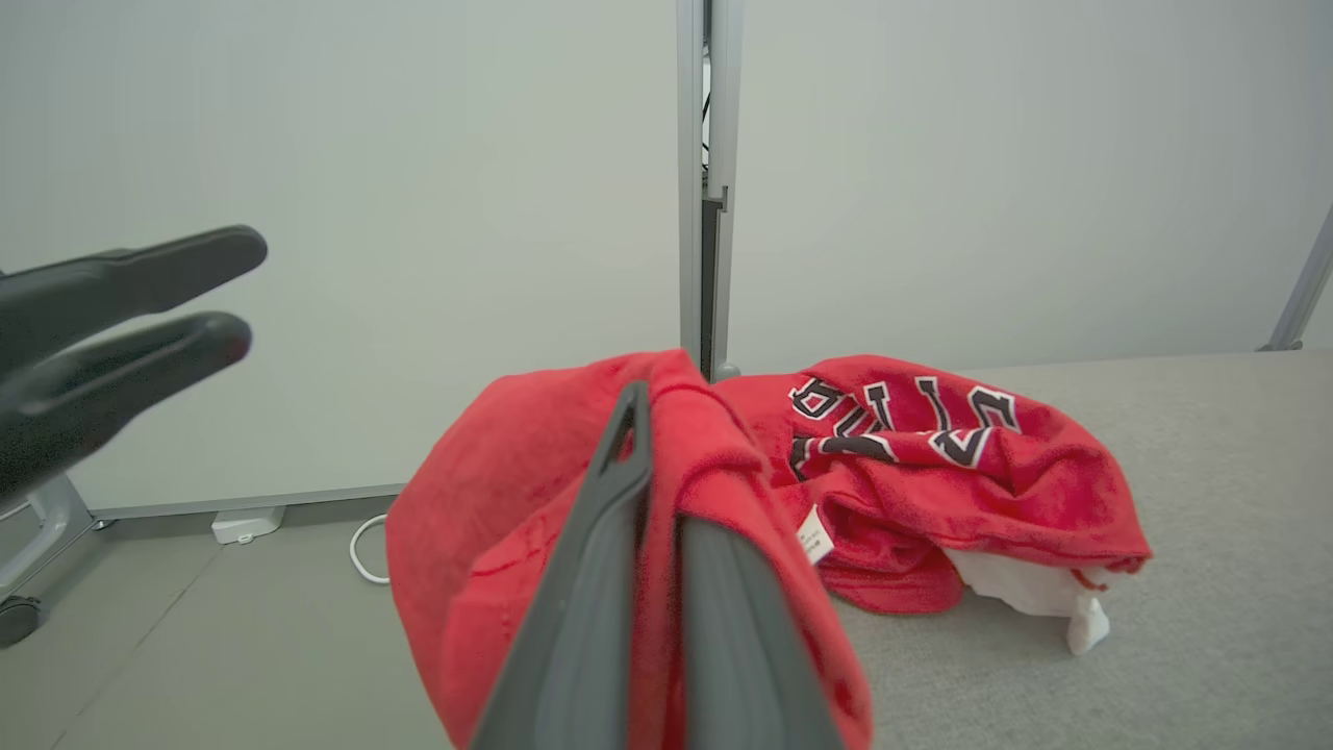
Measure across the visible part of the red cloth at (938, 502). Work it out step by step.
Actual size ≈ 12.1 cm
Edges: (911, 364), (958, 600)
Size in pixels = sqrt((958 - 911)^2 + (600 - 364)^2) = 241 px
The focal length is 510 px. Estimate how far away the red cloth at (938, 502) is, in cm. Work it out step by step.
Depth = focal length * actual size / size in pixels = 510 * 12.1 / 241 = 25.6 cm
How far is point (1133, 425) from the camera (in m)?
0.364
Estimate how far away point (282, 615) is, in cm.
67.9
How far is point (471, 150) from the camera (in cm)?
61.1
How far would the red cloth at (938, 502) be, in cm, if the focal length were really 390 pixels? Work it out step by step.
Depth = focal length * actual size / size in pixels = 390 * 12.1 / 241 = 19.6 cm
